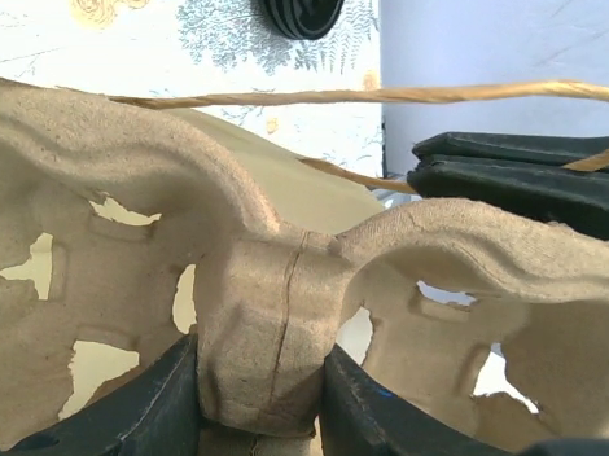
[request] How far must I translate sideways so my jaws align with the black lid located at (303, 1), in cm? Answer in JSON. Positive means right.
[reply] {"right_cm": 4}
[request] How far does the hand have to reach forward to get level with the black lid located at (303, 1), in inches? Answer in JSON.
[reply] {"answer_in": 17}
